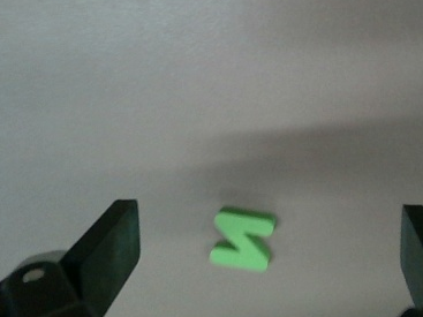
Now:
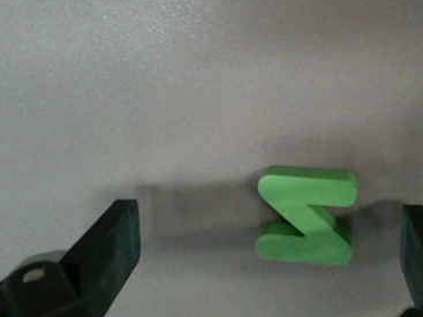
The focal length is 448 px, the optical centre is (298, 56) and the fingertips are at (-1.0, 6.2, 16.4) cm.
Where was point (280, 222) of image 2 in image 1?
[225, 242]
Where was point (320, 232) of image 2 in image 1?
[250, 251]
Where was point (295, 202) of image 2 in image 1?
[236, 231]
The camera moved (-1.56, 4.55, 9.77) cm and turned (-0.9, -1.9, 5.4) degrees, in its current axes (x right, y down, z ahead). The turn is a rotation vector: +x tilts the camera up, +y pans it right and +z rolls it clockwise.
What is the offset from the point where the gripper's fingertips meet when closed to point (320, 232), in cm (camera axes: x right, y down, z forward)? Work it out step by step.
In image 1: (250, 251)
Lens distortion: small
With the camera's turn undone = (250, 251) rotated by (0.9, 1.9, -5.4) degrees = (283, 245)
Disparity in x = 283 − 320 = -37 px
Pixels from centre = 283 − 298 = -15 px
Depth = (focal length × move right − pixels from centre × move ahead) / disparity = (448 × (-1.56) − (-15) × 9.77) / (-37) = (-698.88 − (-146.55)) / (-37) = -552.33 / (-37) = 14.9 cm
Right of the camera = (x − centre x) × depth / focal length = (320 − 298) × 14.9 / 448 = 0.7 cm
Down from the camera = (y − centre y) × depth / focal length = (232 − 56) × 14.9 / 448 = 5.9 cm
From the fingertips = (right, down, depth) − fingertips = (0.7, 5.9, 14.9) − (-1.0, 6.2, 16.4) = (1.7, -0.3, -1.5) cm
Between the fingers? yes
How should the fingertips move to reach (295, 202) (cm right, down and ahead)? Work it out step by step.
In image 1: (236, 231)
Lens distortion: small
With the camera's turn undone = (236, 231) rotated by (0.9, 1.9, -5.4) degrees = (268, 227)
Disparity in x = 268 − 295 = -27 px
Pixels from centre = 268 − 298 = -30 px
Depth = (focal length × move right − pixels from centre × move ahead) / disparity = (448 × (-1.56) − (-30) × 9.77) / (-27) = (-698.88 − (-293.1)) / (-27) = -405.78 / (-27) = 15.0 cm
Right of the camera = (x − centre x) × depth / focal length = (295 − 298) × 15.0 / 448 = -0.1 cm
Down from the camera = (y − centre y) × depth / focal length = (202 − 56) × 15.0 / 448 = 4.9 cm
From the fingertips = (right, down, depth) − fingertips = (-0.1, 4.9, 15.0) − (-1.0, 6.2, 16.4) = (0.9, -1.3, -1.4) cm
Between the fingers? maybe
